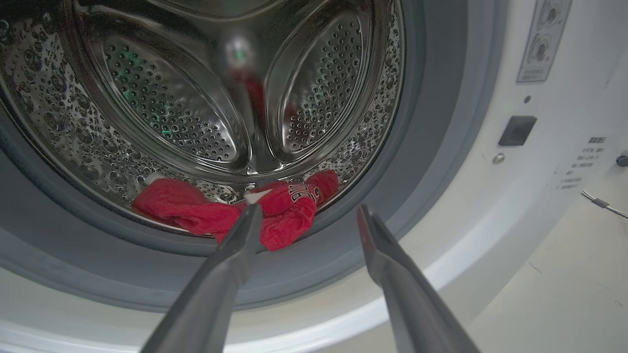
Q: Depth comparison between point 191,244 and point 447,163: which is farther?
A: point 191,244
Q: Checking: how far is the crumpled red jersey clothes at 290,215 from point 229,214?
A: 2.4 in
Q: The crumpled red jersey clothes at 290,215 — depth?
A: 9.2 in
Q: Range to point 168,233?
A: 8.8 in
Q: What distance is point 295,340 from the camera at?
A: 9.4 in
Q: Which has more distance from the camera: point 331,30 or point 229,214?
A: point 331,30
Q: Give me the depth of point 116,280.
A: 6.6 in
